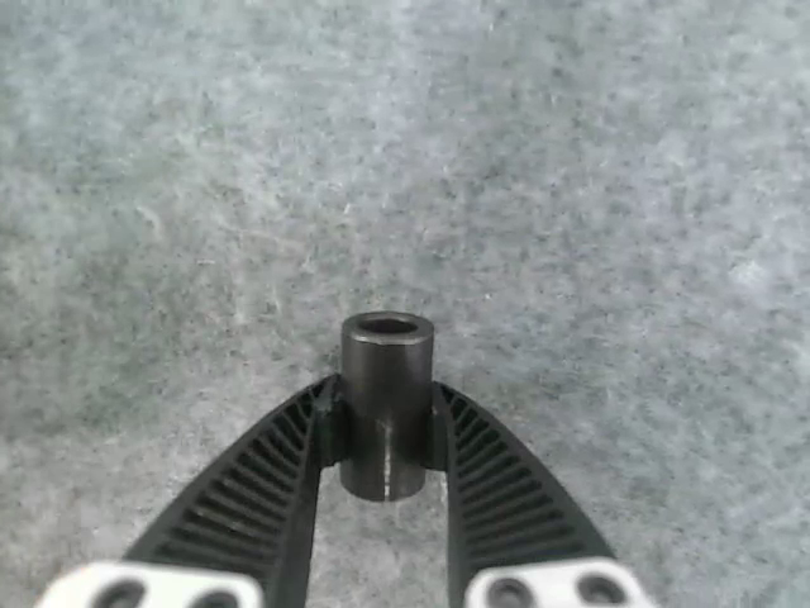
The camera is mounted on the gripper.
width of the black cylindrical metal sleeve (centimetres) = 1.7
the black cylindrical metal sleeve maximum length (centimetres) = 4.0
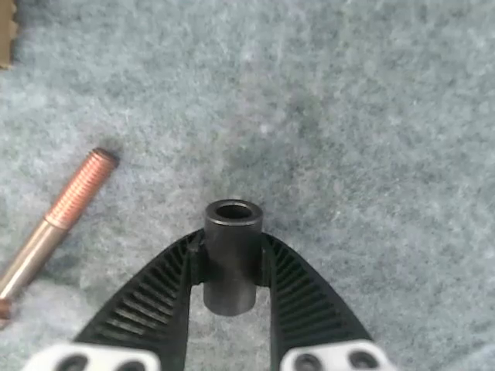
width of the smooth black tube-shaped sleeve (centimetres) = 1.6
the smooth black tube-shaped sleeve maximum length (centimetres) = 3.8
